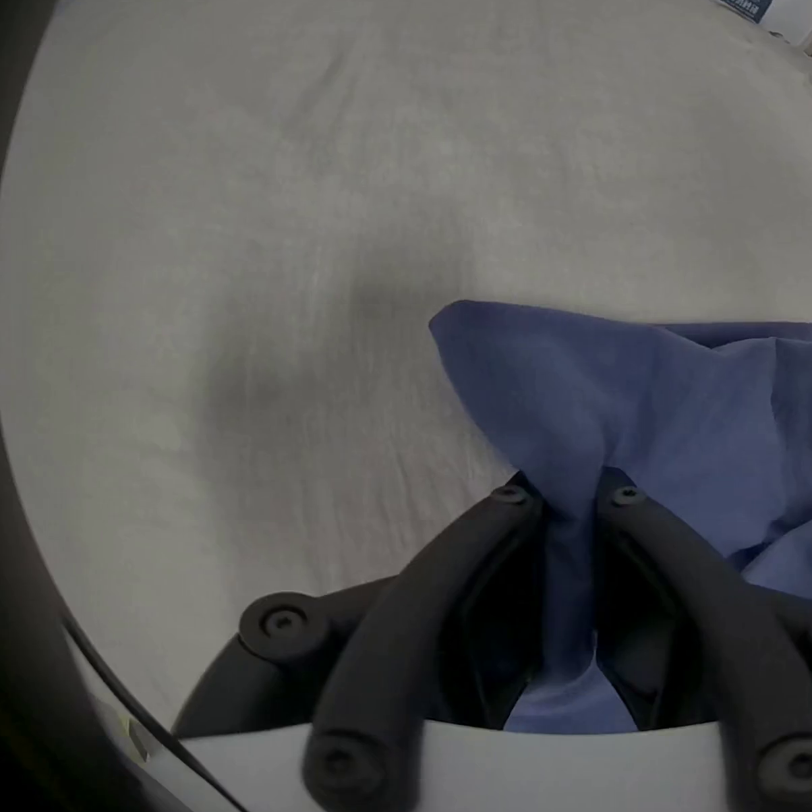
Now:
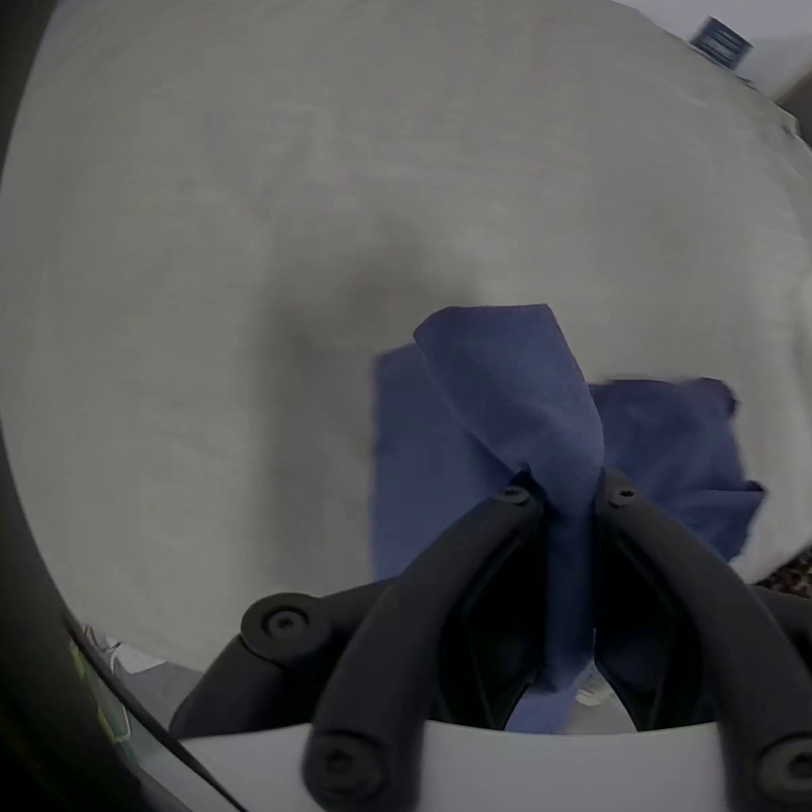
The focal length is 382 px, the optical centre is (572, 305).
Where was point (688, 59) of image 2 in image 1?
[720, 14]
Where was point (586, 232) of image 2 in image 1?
[706, 156]
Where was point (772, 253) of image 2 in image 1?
out of view
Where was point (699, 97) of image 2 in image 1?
[747, 43]
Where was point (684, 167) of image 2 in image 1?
[765, 103]
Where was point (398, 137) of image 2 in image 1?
[466, 53]
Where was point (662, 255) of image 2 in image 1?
[780, 186]
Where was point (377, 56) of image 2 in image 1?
out of view
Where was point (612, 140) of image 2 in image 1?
[693, 72]
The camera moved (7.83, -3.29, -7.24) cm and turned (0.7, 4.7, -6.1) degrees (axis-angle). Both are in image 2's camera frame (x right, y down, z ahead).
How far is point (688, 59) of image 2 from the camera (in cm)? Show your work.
Same point in image 1: (720, 14)
Lens distortion: too large to triangulate
Depth by eye ≈ 78.5 cm
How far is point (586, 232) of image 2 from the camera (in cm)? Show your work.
Same point in image 1: (706, 156)
Lens distortion: too large to triangulate
Depth by eye ≈ 34.9 cm
